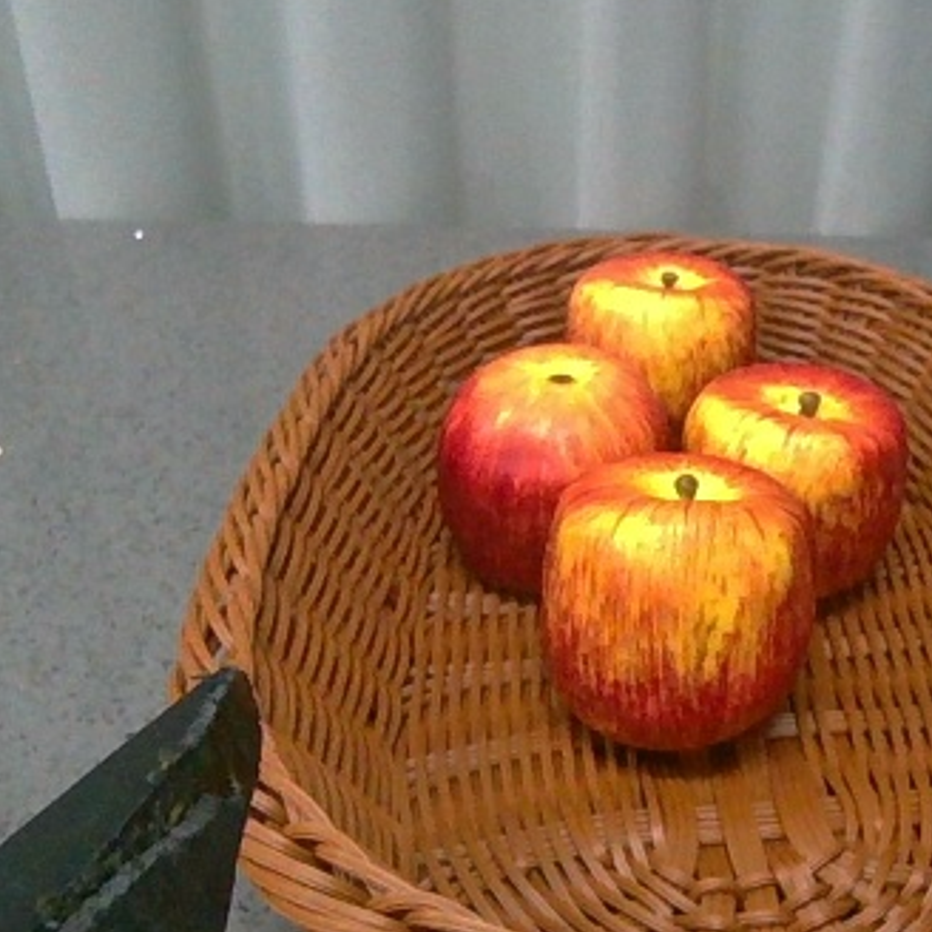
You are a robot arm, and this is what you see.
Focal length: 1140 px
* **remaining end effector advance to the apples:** 12 centimeters
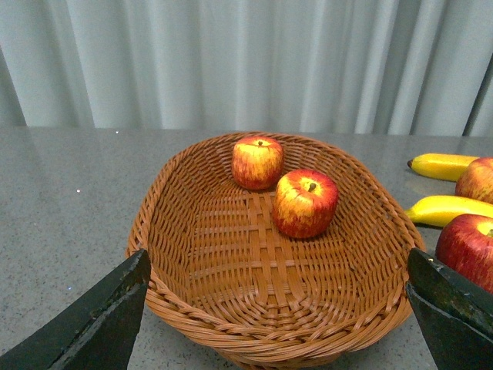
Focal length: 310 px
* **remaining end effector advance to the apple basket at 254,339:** 2 centimeters
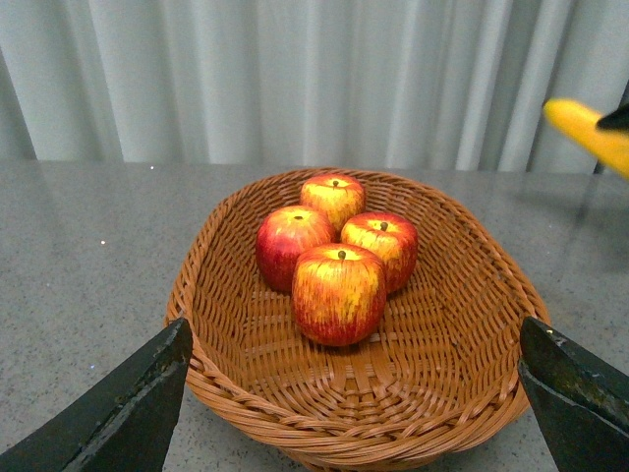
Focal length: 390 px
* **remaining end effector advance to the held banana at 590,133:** 31 centimeters
